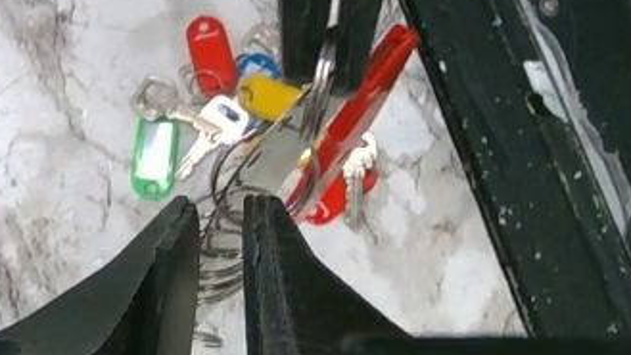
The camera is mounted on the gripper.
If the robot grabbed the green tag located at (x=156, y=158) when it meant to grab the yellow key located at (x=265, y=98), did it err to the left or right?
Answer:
left
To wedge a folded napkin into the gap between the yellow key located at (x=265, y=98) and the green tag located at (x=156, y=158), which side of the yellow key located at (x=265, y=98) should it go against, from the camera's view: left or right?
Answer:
left
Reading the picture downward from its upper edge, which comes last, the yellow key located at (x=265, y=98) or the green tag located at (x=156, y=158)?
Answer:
the green tag
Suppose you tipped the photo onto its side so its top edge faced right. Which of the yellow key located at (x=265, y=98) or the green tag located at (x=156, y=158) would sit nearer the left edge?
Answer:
the green tag
